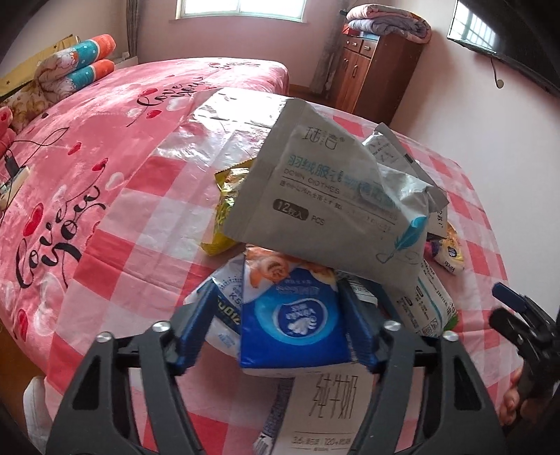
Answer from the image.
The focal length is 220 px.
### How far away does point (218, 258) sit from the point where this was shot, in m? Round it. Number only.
0.16

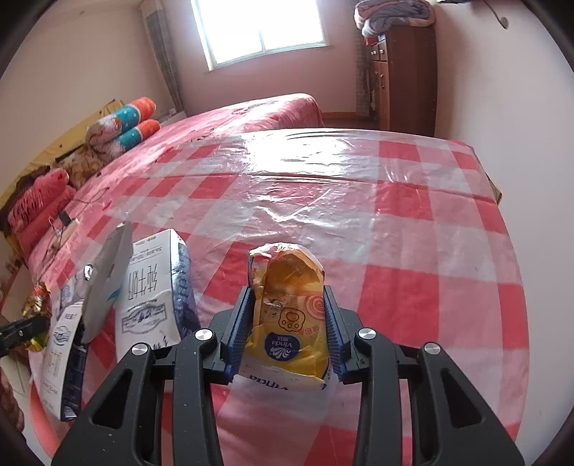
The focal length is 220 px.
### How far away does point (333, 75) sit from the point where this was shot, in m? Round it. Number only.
1.81

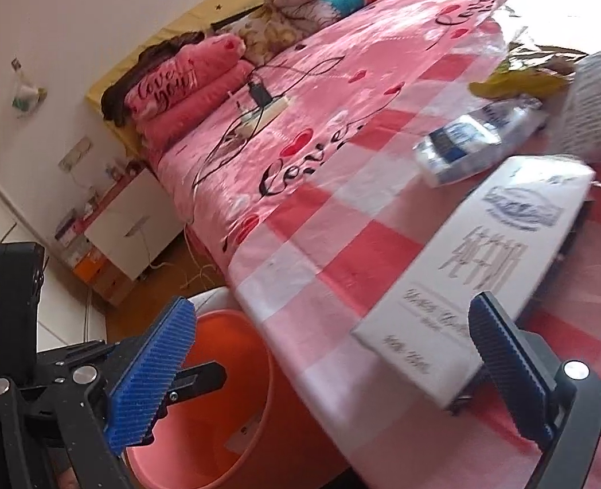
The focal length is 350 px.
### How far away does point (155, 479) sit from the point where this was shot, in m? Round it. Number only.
0.29

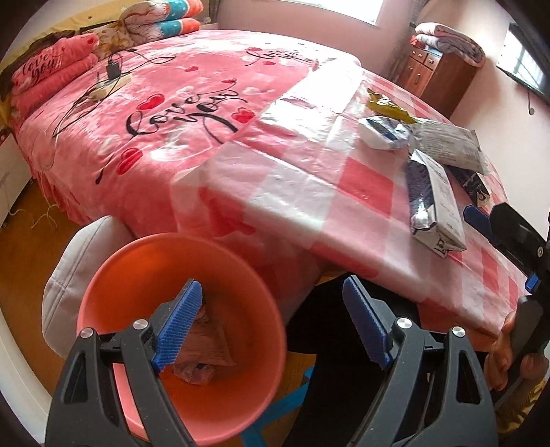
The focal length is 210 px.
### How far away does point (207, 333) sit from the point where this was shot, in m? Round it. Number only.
0.32

